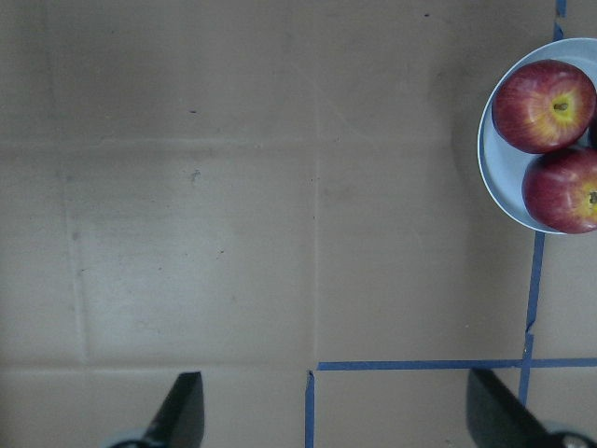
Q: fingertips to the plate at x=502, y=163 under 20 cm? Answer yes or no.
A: no
